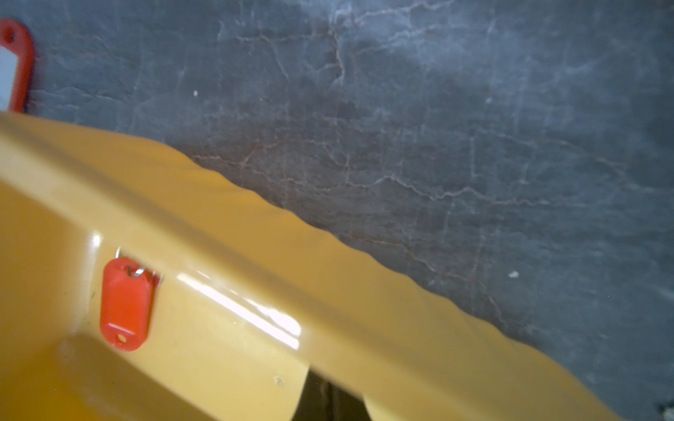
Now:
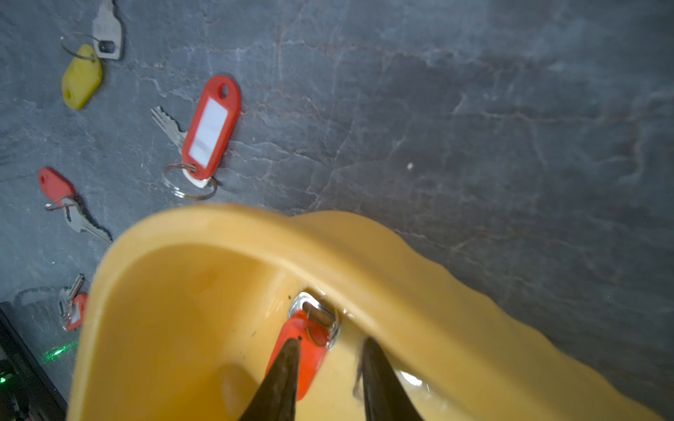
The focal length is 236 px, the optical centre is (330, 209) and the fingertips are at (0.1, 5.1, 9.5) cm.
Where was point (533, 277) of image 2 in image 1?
[299, 175]
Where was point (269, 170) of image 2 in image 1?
[76, 117]
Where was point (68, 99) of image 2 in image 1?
out of view
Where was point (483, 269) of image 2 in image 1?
[266, 177]
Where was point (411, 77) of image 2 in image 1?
[179, 9]
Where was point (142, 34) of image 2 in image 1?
out of view
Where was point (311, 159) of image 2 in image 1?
[113, 99]
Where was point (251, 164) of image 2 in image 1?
[57, 113]
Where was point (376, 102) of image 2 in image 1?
[157, 36]
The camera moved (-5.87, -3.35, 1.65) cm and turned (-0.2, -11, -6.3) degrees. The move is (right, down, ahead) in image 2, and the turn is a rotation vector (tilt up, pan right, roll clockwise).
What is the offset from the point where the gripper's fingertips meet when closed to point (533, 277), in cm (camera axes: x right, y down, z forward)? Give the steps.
In image 1: (299, 175)
Lens distortion: small
Corrected for the turn = (299, 175) rotated by (0.2, 11, 6.3) degrees = (348, 174)
Shift in x = 348 - 533 = -185 px
Pixels from centre = 348 - 330 = 18 px
Depth = (focal length · move right - pixels from centre · move ahead) / shift = (236 · (-5.87) - 18 · 1.65) / (-185) = (-1385.32 - 29.7) / (-185) = -1415.02 / (-185) = 7.6 cm
Right of the camera = (x - centre x) · depth / focal length = (533 - 330) · 7.6 / 236 = 6.5 cm
Down from the camera = (y - centre y) · depth / focal length = (277 - 209) · 7.6 / 236 = 2.2 cm
Offset = (right, down, depth) - fingertips = (6.5, 2.2, 7.6) - (0.1, 5.1, 9.5) = (6.4, -2.9, -1.9) cm
Between the fingers? no
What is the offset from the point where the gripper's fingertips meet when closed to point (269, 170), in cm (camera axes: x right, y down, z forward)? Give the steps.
In image 1: (76, 117)
Lens distortion: small
Corrected for the turn = (76, 117) rotated by (0.2, 11, 6.3) degrees = (167, 109)
Shift in x = 167 - 269 = -102 px
Pixels from centre = 167 - 330 = -163 px
Depth = (focal length · move right - pixels from centre · move ahead) / shift = (236 · (-5.87) - (-163) · 1.65) / (-102) = (-1385.32 - (-268.95)) / (-102) = -1116.37 / (-102) = 10.9 cm
Right of the camera = (x - centre x) · depth / focal length = (269 - 330) · 10.9 / 236 = -2.8 cm
Down from the camera = (y - centre y) · depth / focal length = (170 - 209) · 10.9 / 236 = -1.8 cm
Offset = (right, down, depth) - fingertips = (-2.8, -1.8, 10.9) - (0.1, 5.1, 9.5) = (-2.9, -6.9, 1.4) cm
Between the fingers? no
